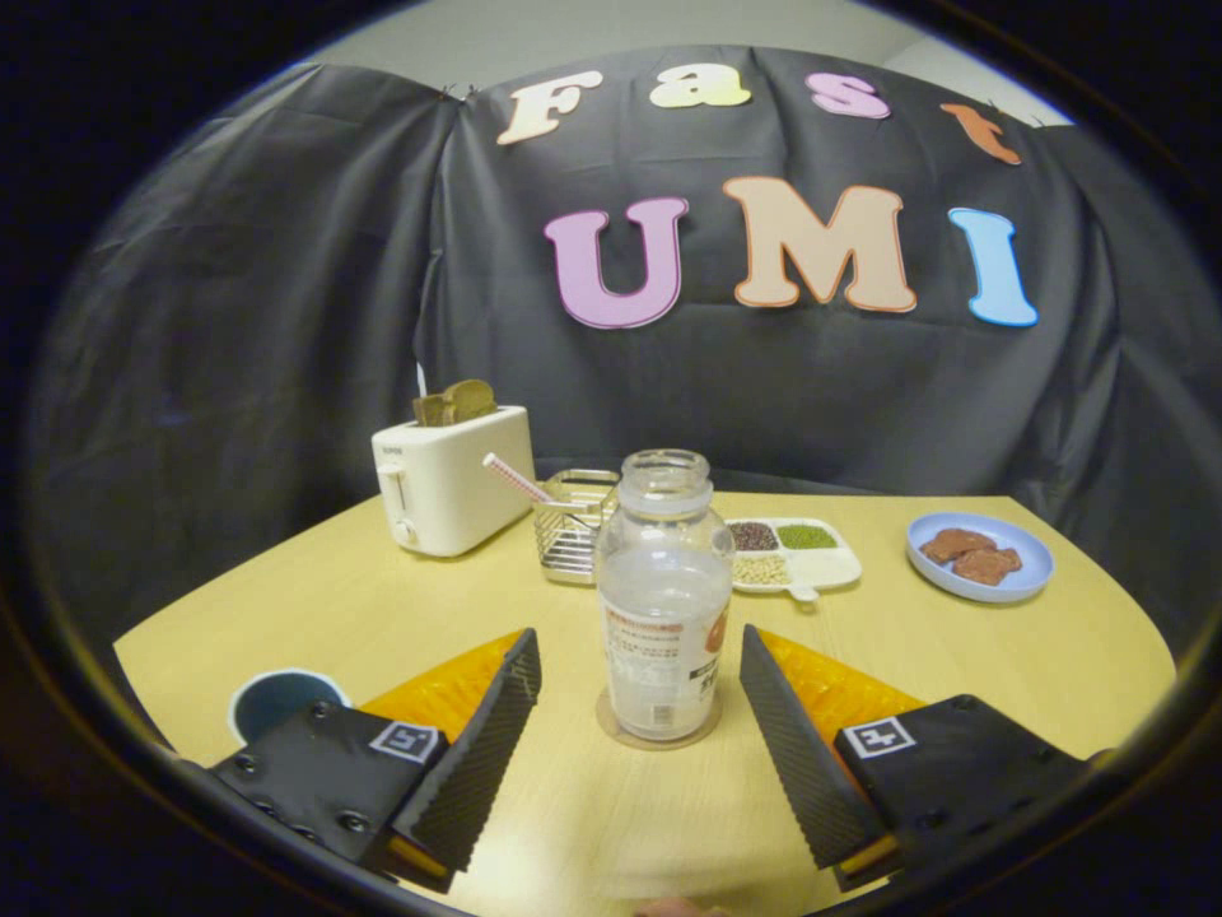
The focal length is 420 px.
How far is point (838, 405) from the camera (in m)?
0.681
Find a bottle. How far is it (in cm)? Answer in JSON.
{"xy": [666, 549], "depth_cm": 15.6}
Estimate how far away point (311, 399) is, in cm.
65.3
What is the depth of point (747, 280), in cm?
66.7
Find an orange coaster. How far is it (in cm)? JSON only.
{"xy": [615, 730], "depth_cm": 21.1}
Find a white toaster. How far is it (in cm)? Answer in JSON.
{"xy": [451, 501], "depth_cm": 42.2}
